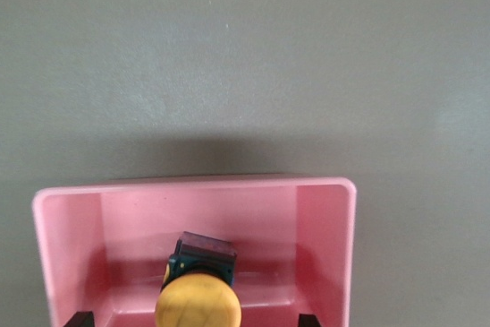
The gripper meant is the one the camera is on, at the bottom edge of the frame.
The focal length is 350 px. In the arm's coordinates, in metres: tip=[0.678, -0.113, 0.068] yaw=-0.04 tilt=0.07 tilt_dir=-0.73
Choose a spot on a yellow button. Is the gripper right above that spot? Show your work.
Yellow button: at (198, 311)
Spot straight below the gripper: (199, 322)
Gap right in the picture ≈ 0.000 m
Gap up in the picture ≈ 0.011 m
Picture right, in the arm's axes = (cos(yaw), sin(yaw)) = (cos(-0.04), sin(-0.04)) = (0.999, -0.040)
Picture up, in the arm's axes = (-sin(yaw), cos(yaw)) = (0.040, 0.999)
Move = gap right * picture right + gap up * picture up = 0.000 * (0.999, -0.040) + 0.011 * (0.040, 0.999) = (0.000, 0.011) m
Target = tip + move = (0.678, -0.113) + (0.000, 0.011) = (0.678, -0.102) m
Distance to move = sqrt(0.000^2 + 0.011^2) = 0.011 m
Lined up (within 0.02 m)? 0.011 < 0.02, so yes
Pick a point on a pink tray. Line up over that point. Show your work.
Pink tray: at (107, 237)
Spot straight below the gripper: (199, 322)
Gap right in the picture ≈ -0.060 m
Gap up in the picture ≈ 0.023 m
Picture right, in the arm's axes = (cos(yaw), sin(yaw)) = (cos(-0.04), sin(-0.04)) = (0.999, -0.040)
Picture up, in the arm's axes = (-sin(yaw), cos(yaw)) = (0.040, 0.999)
Move = gap right * picture right + gap up * picture up = -0.060 * (0.999, -0.040) + 0.023 * (0.040, 0.999) = (-0.059, 0.025) m
Target = tip + move = (0.678, -0.113) + (-0.059, 0.025) = (0.619, -0.088) m
Distance to move = sqrt((-0.059)^2 + 0.025^2) = 0.064 m
Lined up already (within 0.02 m)? 0.064 >= 0.02, so no
